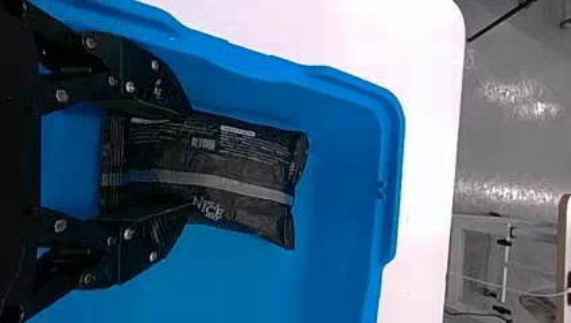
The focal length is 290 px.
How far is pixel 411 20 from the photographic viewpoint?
33.0cm

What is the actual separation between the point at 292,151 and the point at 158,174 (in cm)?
9.9

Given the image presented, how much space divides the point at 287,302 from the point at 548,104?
2.858 metres

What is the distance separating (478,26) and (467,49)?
169 millimetres

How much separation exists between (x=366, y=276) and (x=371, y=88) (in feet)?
0.434

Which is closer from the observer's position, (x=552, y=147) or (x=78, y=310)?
(x=78, y=310)

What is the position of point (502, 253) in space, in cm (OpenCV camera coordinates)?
(129.8, 56.0, 172.6)

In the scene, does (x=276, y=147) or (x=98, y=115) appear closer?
(x=98, y=115)

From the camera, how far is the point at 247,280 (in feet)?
0.762

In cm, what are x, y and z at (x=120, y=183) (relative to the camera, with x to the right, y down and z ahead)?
(-10.2, 1.4, 17.8)

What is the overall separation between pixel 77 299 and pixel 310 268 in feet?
0.545

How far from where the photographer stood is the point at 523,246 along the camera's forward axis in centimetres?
202.1

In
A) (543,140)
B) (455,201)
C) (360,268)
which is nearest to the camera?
(360,268)

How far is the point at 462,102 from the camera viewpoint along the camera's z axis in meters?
1.697

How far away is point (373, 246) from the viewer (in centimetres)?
20.6

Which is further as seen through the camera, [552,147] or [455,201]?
[552,147]

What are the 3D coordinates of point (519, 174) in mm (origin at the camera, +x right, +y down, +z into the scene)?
(1631, 97, 2018)

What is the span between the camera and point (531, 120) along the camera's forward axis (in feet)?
6.843

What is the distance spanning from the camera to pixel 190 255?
21.1 centimetres

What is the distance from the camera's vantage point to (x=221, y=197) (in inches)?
7.88

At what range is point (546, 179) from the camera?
220.9 cm

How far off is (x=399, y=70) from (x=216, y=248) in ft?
0.861

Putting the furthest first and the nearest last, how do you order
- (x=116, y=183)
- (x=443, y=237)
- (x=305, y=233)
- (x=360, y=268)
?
(x=443, y=237)
(x=305, y=233)
(x=360, y=268)
(x=116, y=183)
